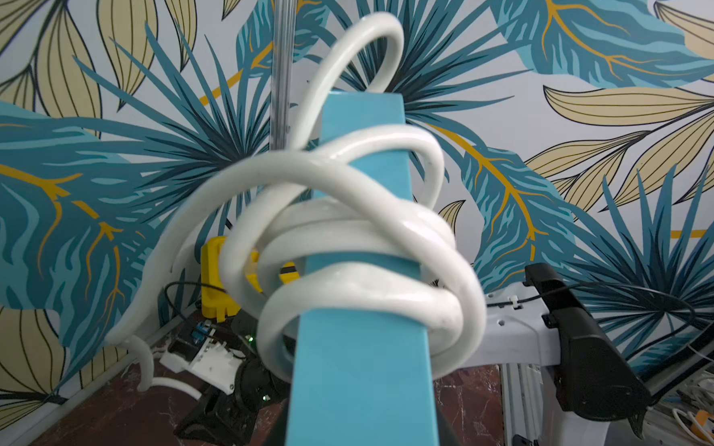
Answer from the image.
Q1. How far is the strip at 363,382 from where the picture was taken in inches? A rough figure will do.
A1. The camera is 2 in from the strip at 363,382.

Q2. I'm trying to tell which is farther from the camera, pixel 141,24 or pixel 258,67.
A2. Pixel 258,67, it's more distant.

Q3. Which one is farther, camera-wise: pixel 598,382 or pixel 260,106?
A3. Probably pixel 260,106.

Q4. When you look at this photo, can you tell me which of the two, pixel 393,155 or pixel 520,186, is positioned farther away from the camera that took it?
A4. I'd go with pixel 520,186.

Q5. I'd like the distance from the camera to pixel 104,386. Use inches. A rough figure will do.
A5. Somewhere near 18 in.

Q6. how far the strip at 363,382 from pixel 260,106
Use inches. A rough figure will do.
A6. About 28 in, straight-line.

